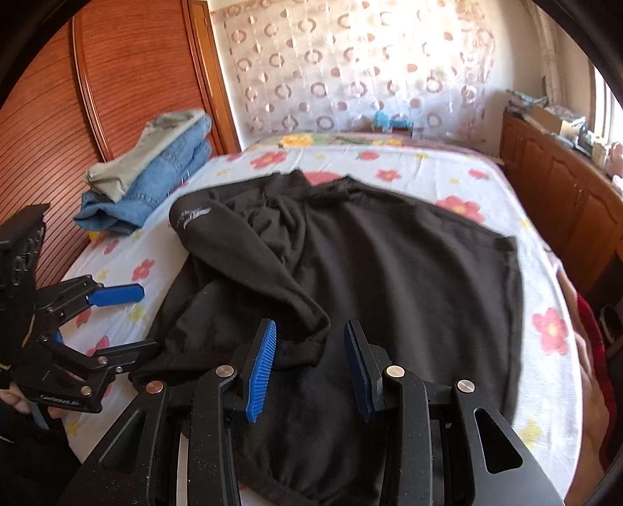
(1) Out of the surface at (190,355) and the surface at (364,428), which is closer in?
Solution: The surface at (364,428).
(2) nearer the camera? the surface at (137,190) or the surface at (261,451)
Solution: The surface at (261,451).
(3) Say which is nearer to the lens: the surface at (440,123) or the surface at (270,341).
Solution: The surface at (270,341).
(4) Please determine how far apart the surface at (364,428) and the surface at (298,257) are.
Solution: 5.1in.
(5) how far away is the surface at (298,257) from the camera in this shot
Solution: 7.5in.
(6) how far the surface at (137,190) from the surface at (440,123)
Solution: 75.9in.
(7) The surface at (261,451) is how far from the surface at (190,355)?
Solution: 2.9in.
